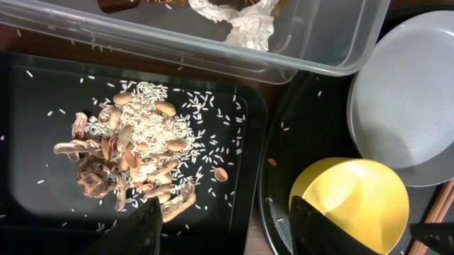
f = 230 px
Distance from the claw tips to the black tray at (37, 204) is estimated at 0.24 m.
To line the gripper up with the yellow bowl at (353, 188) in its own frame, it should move 0.15 m to the right and 0.11 m down.
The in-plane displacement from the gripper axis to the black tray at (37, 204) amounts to 0.20 m to the left and 0.10 m down.
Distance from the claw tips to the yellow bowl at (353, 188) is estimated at 0.23 m.
